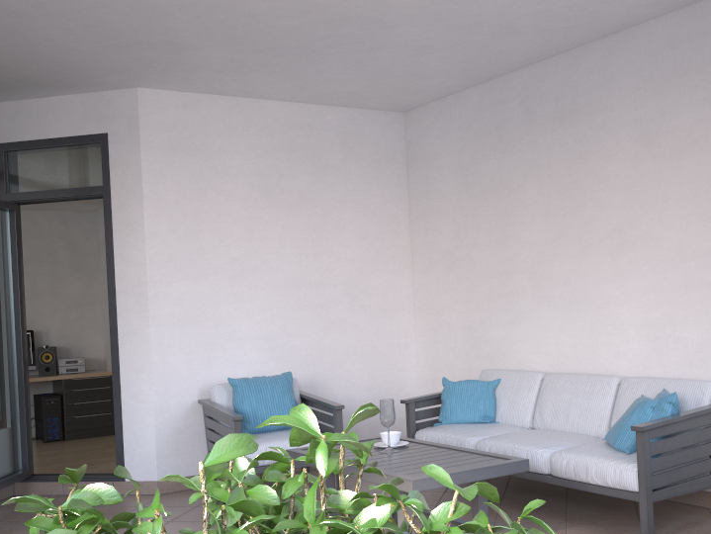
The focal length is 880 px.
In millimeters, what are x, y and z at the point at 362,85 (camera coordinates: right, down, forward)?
(54, -1339, 6559)

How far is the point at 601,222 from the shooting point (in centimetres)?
563

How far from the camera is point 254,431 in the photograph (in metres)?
6.08

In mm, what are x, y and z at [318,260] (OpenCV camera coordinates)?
(-290, -50, 7017)

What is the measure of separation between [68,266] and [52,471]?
11.0ft

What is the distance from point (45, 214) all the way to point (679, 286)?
26.0 ft

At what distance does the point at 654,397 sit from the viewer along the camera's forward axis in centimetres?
497

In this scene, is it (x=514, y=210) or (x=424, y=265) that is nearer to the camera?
(x=514, y=210)

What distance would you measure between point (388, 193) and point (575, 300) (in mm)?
2139

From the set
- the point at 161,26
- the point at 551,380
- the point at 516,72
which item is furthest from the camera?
the point at 516,72

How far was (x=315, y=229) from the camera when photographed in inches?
276

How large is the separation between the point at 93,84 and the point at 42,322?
5115mm

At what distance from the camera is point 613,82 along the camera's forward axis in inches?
218

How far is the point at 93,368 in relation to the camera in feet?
35.5

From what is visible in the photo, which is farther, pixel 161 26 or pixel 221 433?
pixel 221 433

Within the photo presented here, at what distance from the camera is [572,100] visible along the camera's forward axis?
585 centimetres

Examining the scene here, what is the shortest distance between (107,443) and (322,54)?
573cm

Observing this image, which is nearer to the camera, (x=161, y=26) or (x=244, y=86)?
(x=161, y=26)

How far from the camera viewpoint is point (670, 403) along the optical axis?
14.9ft

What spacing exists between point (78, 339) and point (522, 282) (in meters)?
6.45

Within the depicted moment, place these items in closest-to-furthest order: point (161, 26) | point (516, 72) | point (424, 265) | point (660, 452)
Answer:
point (660, 452) → point (161, 26) → point (516, 72) → point (424, 265)

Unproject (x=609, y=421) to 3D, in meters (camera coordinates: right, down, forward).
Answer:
(1.54, 0.94, 5.24)

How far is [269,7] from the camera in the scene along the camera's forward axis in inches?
189
